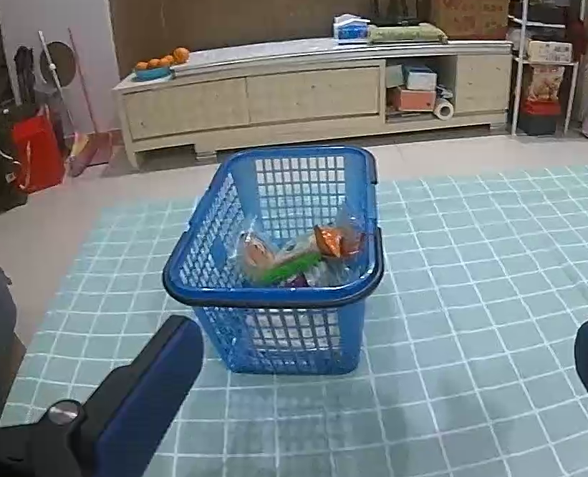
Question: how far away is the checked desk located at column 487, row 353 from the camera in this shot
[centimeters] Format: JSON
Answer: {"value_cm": 39.0}

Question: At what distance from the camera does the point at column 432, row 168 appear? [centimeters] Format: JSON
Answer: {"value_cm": 157.1}

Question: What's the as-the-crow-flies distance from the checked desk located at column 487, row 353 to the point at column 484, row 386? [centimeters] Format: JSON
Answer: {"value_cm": 4.2}

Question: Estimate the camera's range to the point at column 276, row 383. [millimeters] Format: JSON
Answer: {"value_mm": 400}

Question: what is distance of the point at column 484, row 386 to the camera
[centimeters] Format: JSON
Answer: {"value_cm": 35.9}

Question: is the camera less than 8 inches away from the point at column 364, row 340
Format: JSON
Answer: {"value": false}

